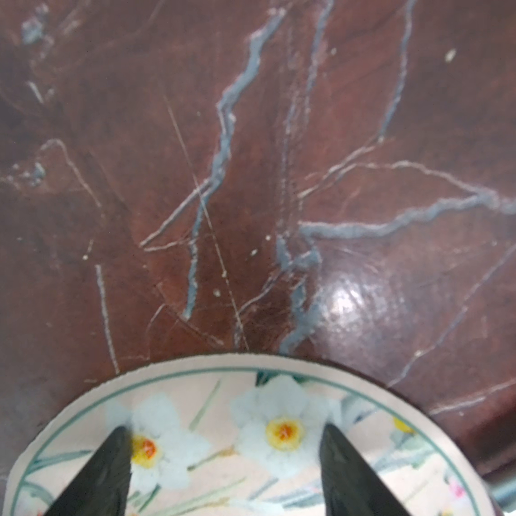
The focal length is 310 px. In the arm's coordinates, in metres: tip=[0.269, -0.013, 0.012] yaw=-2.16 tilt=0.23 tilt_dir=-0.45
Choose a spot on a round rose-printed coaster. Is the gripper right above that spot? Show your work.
Round rose-printed coaster: pixel (225, 417)
Where the gripper would land: (223, 437)
Offset right in the picture ≈ 0.000 m
Offset up in the picture ≈ 0.007 m
Picture right, in the arm's axes = (cos(yaw), sin(yaw)) = (cos(-2.16), sin(-2.16)) = (-0.556, -0.831)
Picture up, in the arm's axes = (-sin(yaw), cos(yaw)) = (0.831, -0.556)
Move = offset right · picture right + offset up · picture up = 0.000 · (-0.556, -0.831) + 0.007 · (0.831, -0.556) = (0.006, -0.004) m
Goal = tip + move = (0.269, -0.013) + (0.006, -0.004) = (0.275, -0.017) m
Length of the move = √(0.006² + (-0.004)²) = 0.007 m
Lined up (within 0.02 m)? 0.007 < 0.02, so yes
